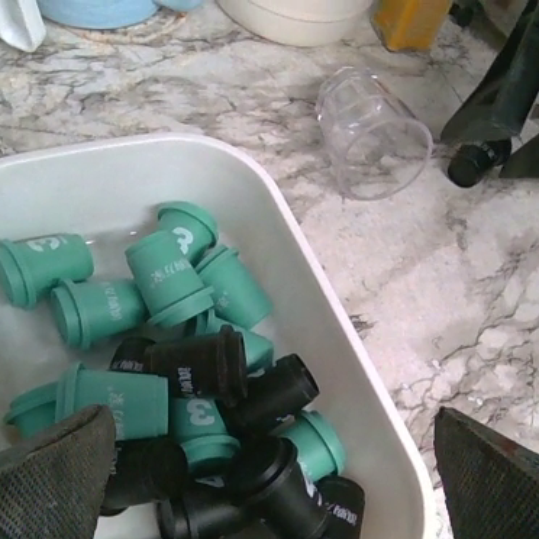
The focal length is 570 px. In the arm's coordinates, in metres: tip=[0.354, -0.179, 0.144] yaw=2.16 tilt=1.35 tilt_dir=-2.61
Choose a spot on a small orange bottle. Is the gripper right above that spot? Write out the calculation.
Small orange bottle: at (409, 25)
Going straight down, the gripper lands at: (204, 502)
Gap right in the picture ≈ 0.140 m
Gap up in the picture ≈ 0.375 m
Picture right, in the arm's axes = (cos(yaw), sin(yaw)) = (cos(2.16), sin(2.16)) = (-0.556, 0.831)
Picture up, in the arm's axes = (-sin(yaw), cos(yaw)) = (-0.831, -0.556)
Move = gap right × picture right + gap up × picture up = 0.140 × (-0.556, 0.831) + 0.375 × (-0.831, -0.556) = (-0.389, -0.092) m
New position = tip + move = (0.354, -0.179) + (-0.389, -0.092) = (-0.035, -0.271) m
Length of the move = √((-0.389)² + (-0.092)²) = 0.400 m
Lined up (within 0.02 m)? 0.400 ≥ 0.02, so no
